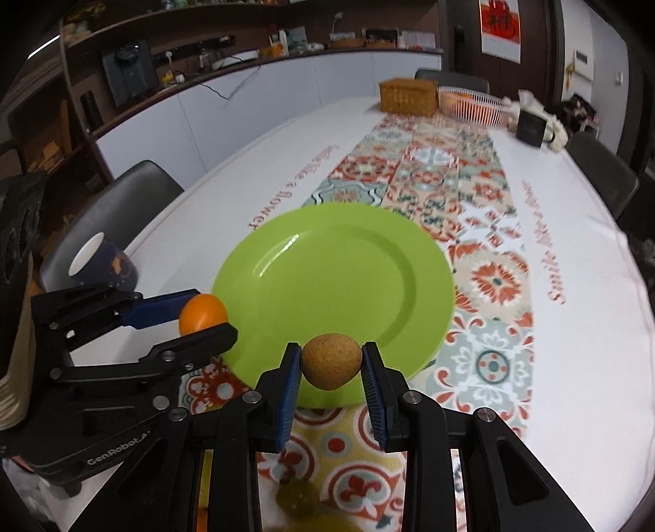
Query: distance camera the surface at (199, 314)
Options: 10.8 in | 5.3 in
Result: 5.3 in
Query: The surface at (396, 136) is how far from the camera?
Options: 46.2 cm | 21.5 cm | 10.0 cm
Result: 46.2 cm
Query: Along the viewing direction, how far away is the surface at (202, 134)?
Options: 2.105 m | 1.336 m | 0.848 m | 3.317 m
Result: 0.848 m
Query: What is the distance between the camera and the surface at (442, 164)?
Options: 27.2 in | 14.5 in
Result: 14.5 in
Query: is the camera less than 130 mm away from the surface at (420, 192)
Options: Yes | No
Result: No
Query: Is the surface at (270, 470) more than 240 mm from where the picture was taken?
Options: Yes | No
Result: No
